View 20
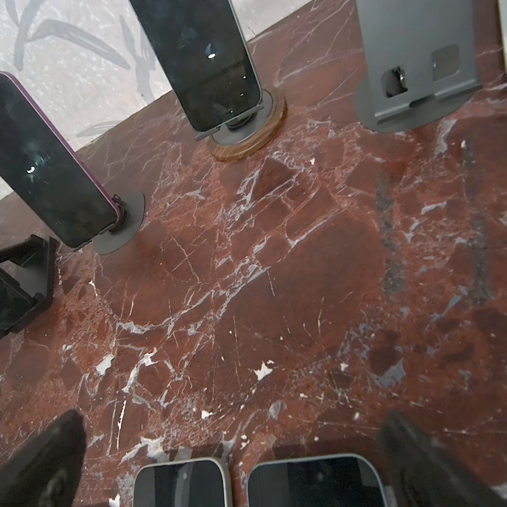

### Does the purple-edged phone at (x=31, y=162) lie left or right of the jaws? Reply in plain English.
Pretty sure it's left.

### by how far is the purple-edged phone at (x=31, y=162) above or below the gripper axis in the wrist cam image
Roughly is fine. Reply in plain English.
About 0.03 m up.

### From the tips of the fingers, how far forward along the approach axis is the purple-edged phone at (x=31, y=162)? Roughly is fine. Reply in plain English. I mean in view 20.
The purple-edged phone at (x=31, y=162): 0.22 m.

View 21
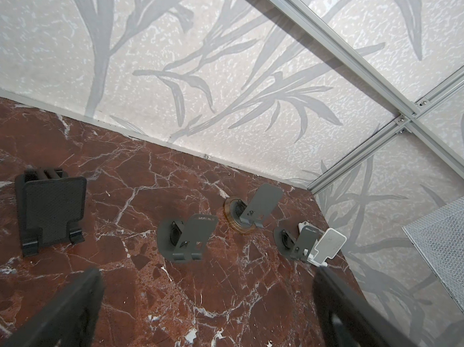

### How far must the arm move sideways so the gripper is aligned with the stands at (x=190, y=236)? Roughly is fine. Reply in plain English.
That's 0.03 m to the left.

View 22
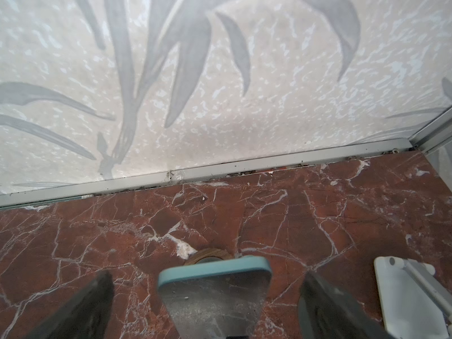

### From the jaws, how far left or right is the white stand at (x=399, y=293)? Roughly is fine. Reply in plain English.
Should be 0.25 m to the right.

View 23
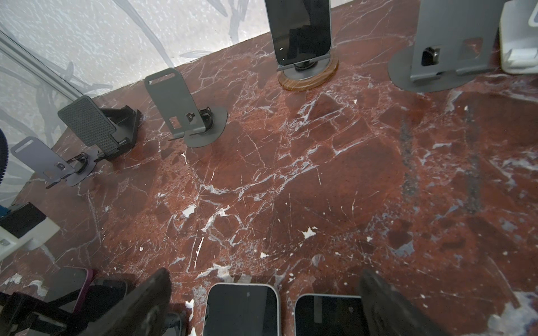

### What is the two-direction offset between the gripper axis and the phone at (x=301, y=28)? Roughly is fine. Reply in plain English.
Translate 0.05 m to the right and 0.13 m up.

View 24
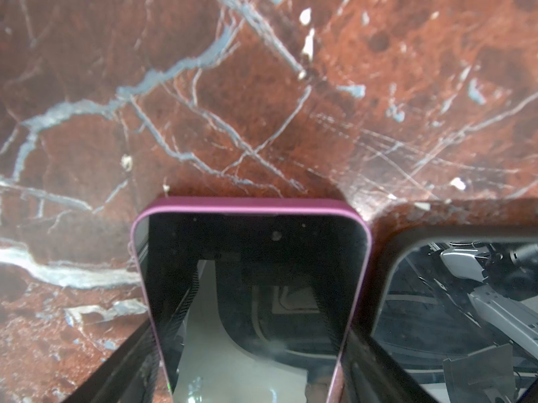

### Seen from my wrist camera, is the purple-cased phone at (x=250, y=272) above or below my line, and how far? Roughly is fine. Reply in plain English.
The purple-cased phone at (x=250, y=272) is 0.03 m up.

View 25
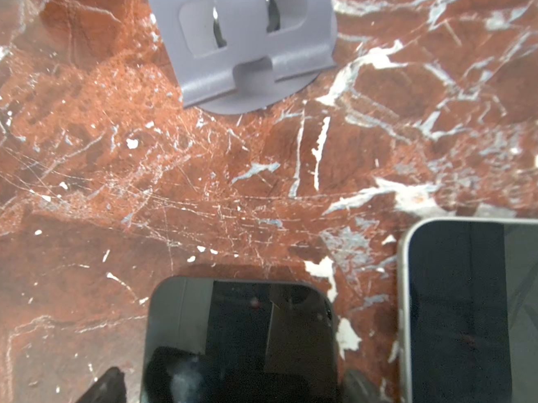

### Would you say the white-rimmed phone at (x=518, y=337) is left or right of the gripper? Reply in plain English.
Right, I think.

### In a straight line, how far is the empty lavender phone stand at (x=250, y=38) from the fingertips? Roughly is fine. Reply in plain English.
0.11 m.

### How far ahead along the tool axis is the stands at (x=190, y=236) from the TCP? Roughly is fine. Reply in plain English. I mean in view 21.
0.22 m in the pointing direction.

